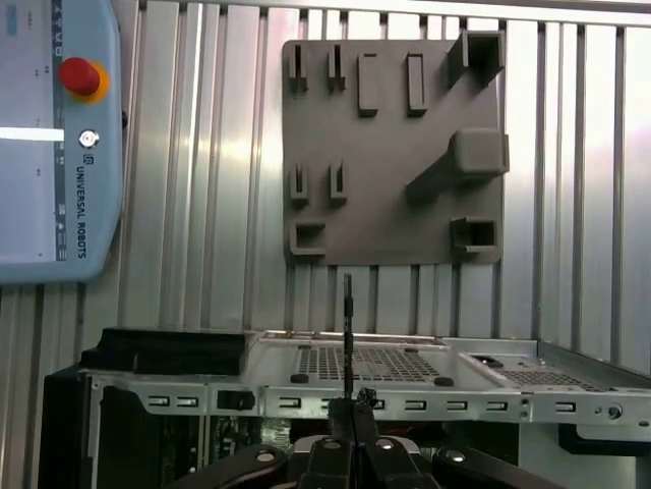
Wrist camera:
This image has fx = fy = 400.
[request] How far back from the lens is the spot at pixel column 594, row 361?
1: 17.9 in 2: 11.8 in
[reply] 2: 11.8 in
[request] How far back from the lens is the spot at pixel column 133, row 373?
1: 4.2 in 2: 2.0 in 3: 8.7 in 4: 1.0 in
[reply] 3: 8.7 in
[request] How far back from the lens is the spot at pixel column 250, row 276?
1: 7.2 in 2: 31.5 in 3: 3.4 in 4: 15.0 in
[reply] 4: 15.0 in
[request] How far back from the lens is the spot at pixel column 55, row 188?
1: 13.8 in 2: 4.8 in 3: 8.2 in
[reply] 1: 13.8 in
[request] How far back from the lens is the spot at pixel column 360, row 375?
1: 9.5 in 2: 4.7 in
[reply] 1: 9.5 in
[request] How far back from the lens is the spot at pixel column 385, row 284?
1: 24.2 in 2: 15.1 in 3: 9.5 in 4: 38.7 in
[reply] 2: 15.1 in
